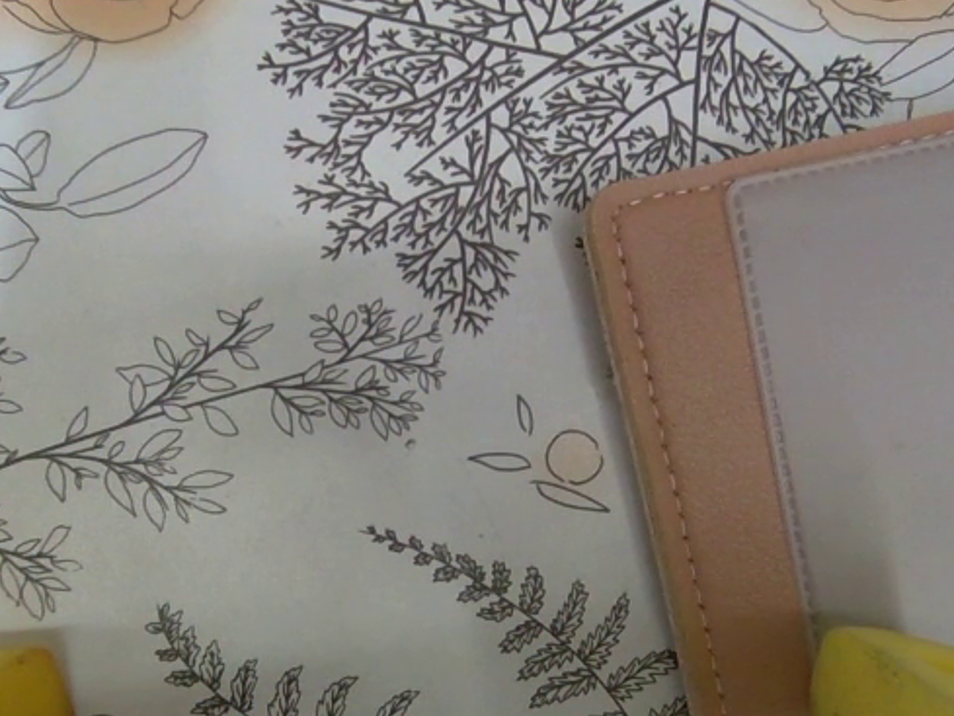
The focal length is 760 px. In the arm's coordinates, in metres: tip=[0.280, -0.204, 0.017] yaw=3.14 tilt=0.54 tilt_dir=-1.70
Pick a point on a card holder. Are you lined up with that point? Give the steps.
Card holder: pixel (826, 400)
Spot straight below the gripper: (430, 668)
Offset right in the image ≈ 0.052 m
Offset up in the image ≈ 0.033 m
Image right, in the arm's axes = (cos(yaw), sin(yaw)) = (cos(3.14), sin(3.14)) = (-1.000, 0.002)
Image up, in the arm's axes = (-sin(yaw), cos(yaw)) = (-0.002, -1.000)
Move = offset right × image right + offset up × image up = 0.052 × (-1.000, 0.002) + 0.033 × (-0.002, -1.000) = (-0.052, -0.033) m
Target = tip + move = (0.280, -0.204) + (-0.052, -0.033) = (0.228, -0.237) m
Distance to move = √((-0.052)² + (-0.033)²) = 0.062 m
Lined up (within 0.02 m)? 0.062 ≥ 0.02, so no
